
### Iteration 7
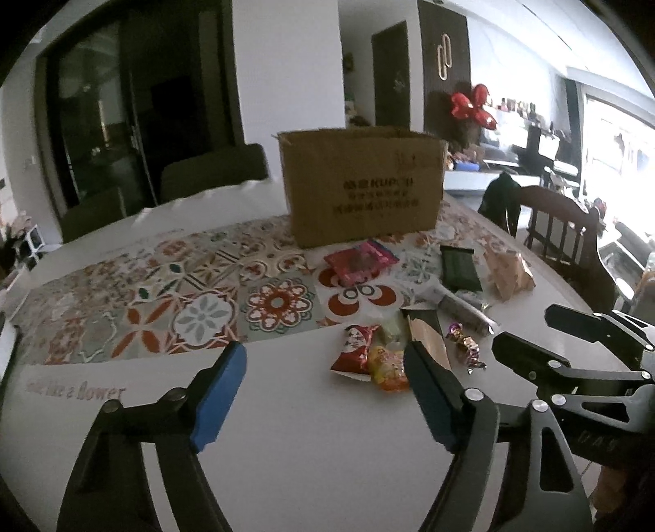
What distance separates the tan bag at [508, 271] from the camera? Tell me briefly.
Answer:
0.244 m or so.

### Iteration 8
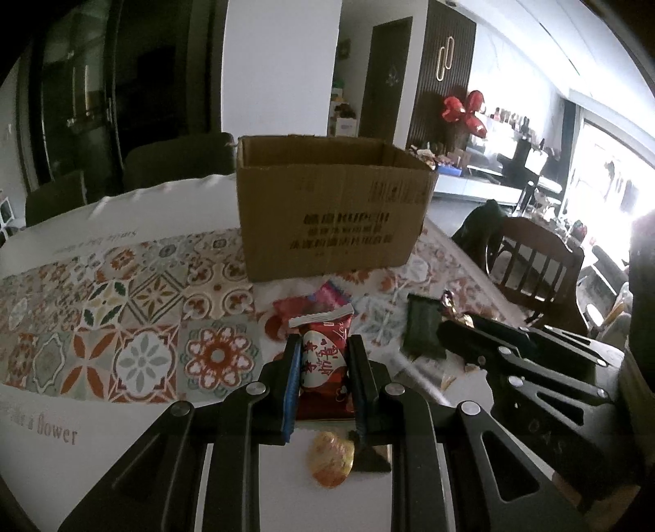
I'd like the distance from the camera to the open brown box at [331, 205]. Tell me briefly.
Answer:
I'd say 0.256 m.
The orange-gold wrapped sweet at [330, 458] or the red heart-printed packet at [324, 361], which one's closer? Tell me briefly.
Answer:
The nearer one is the red heart-printed packet.

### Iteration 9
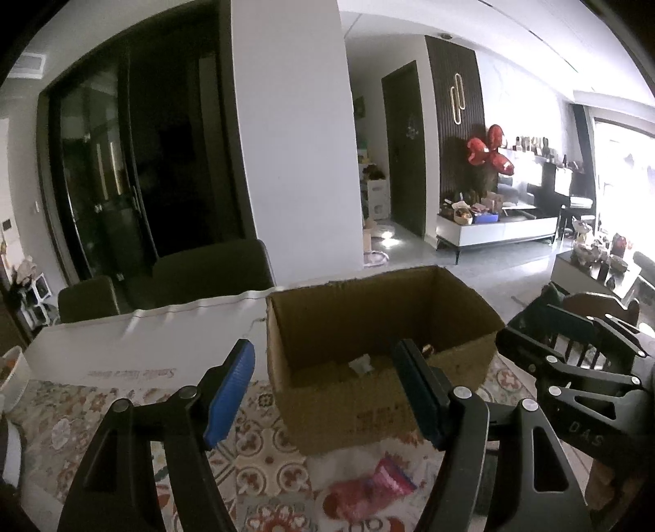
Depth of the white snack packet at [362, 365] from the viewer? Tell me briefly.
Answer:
It's 0.351 m away.
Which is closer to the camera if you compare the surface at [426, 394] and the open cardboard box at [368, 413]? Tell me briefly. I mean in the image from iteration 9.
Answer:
Should be the surface at [426, 394].
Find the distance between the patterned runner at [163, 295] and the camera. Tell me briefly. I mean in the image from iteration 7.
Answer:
Somewhere near 0.295 m.

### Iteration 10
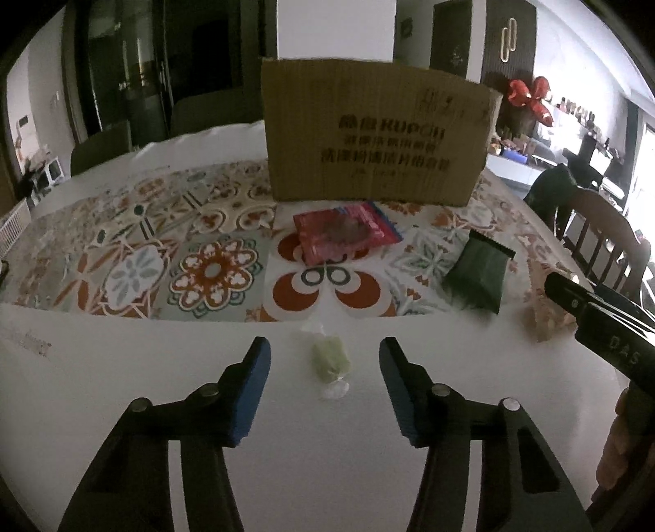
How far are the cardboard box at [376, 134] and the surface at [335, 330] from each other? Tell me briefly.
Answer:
Straight line: 0.173 m.
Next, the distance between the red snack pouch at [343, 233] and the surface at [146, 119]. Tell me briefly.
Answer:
Just about 1.770 m.

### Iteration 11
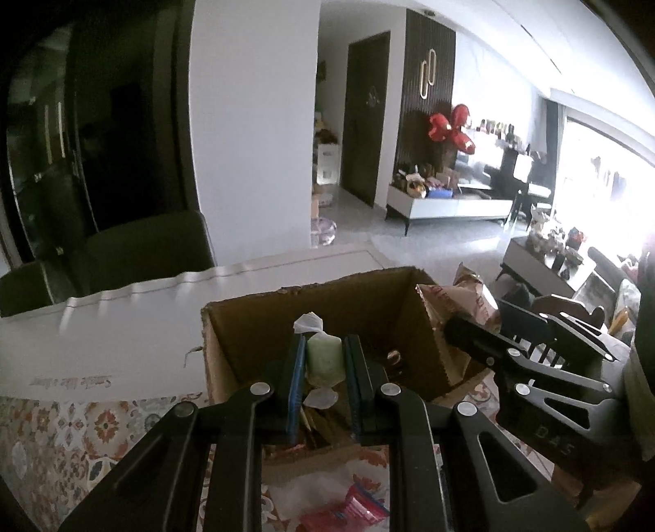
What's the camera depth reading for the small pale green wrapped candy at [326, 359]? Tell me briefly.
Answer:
0.111 m.
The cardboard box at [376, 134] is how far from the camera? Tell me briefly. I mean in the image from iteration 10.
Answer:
About 0.199 m.

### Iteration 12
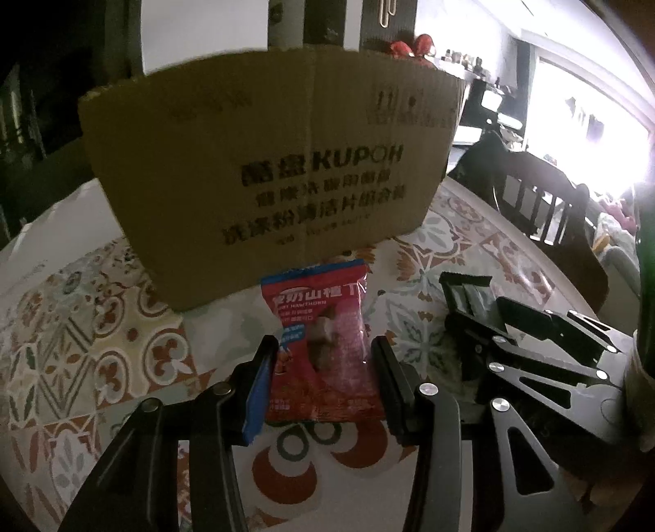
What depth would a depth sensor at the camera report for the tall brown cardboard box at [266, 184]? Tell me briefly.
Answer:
That's 0.118 m.
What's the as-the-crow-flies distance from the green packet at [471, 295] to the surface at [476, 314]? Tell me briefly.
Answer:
It comes to 0.018 m.
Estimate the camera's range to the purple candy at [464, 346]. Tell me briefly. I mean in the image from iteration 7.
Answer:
Roughly 0.191 m from the viewpoint.
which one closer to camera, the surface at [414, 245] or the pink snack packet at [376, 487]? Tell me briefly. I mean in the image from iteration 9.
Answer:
The pink snack packet at [376, 487] is nearer.
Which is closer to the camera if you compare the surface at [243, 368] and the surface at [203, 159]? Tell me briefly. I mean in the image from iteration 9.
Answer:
Pretty sure it's the surface at [243, 368].
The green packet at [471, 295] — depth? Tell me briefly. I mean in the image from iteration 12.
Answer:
Roughly 0.159 m from the viewpoint.
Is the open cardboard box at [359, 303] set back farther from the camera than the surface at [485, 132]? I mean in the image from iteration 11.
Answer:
No
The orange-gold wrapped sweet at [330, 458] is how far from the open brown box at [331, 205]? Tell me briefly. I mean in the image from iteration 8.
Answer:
It comes to 0.235 m.
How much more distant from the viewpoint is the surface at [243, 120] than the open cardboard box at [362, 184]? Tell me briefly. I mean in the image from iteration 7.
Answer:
My estimate is 0.827 m.
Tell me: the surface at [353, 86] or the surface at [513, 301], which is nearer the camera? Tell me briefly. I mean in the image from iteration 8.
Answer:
The surface at [513, 301], I think.
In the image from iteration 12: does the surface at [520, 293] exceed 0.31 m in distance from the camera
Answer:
No
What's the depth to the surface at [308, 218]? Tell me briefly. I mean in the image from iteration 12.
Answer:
0.151 m from the camera.
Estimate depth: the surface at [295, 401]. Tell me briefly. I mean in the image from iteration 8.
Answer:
Roughly 0.085 m.
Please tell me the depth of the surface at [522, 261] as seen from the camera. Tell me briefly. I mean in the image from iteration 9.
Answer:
Close to 2.064 m.
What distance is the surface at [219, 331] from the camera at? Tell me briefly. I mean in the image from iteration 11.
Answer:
Approximately 0.226 m.
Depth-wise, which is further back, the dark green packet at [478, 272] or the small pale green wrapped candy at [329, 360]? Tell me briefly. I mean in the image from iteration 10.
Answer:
Looks like the dark green packet.
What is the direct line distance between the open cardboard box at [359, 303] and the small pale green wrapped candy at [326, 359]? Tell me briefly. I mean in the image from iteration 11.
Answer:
I get 0.166 m.
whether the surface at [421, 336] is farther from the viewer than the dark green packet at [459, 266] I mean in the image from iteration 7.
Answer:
No
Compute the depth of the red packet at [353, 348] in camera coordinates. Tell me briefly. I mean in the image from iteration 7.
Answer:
Approximately 0.198 m.
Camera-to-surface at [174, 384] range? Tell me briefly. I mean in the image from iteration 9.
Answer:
That's 0.354 m.
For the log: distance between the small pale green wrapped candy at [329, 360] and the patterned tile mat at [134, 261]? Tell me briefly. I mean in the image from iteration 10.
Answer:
Around 0.209 m, point to point.
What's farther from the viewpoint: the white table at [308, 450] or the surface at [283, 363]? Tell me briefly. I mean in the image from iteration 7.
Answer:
It's the surface at [283, 363].
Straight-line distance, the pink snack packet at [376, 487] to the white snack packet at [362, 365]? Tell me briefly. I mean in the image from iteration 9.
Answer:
About 0.186 m.
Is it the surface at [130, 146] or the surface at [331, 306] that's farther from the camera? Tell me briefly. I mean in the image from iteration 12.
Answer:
Probably the surface at [331, 306].
